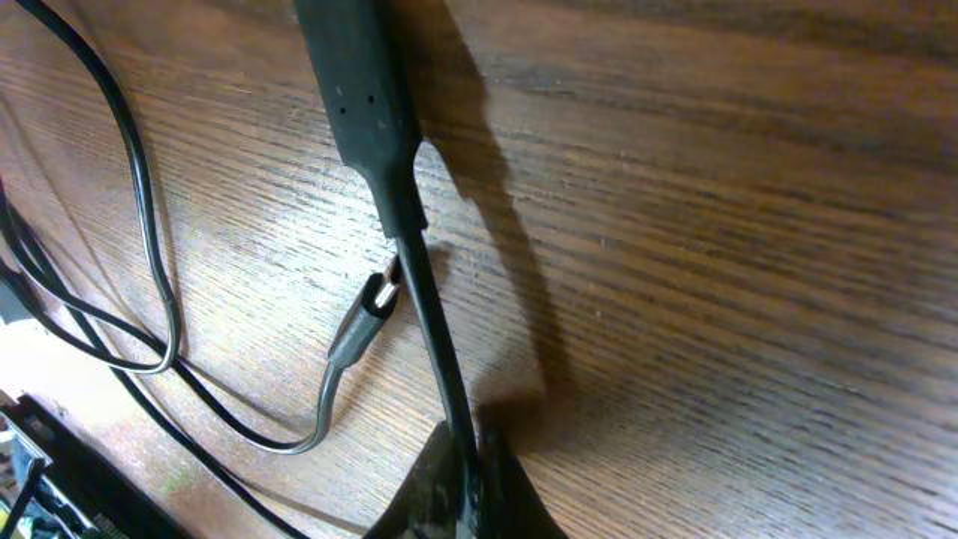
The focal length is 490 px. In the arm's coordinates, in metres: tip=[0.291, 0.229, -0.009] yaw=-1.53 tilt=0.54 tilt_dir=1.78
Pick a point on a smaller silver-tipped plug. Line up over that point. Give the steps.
Smaller silver-tipped plug: at (364, 313)
Going straight down, the gripper lands at: (483, 433)
Error right in the picture ≈ -0.025 m
Error up in the picture ≈ 0.023 m
Picture right, in the arm's axes = (cos(yaw), sin(yaw)) = (cos(-1.53), sin(-1.53)) = (0.041, -0.999)
Picture up, in the arm's axes = (-sin(yaw), cos(yaw)) = (0.999, 0.041)
Move = error right × picture right + error up × picture up = -0.025 × (0.041, -0.999) + 0.023 × (0.999, 0.041) = (0.022, 0.026) m
Target = tip + move = (0.291, 0.229) + (0.022, 0.026) = (0.313, 0.255) m
Distance to move = √(0.022² + 0.026²) = 0.034 m
Lined up before the move (within 0.02 m)? 0.034 ≥ 0.02, so no
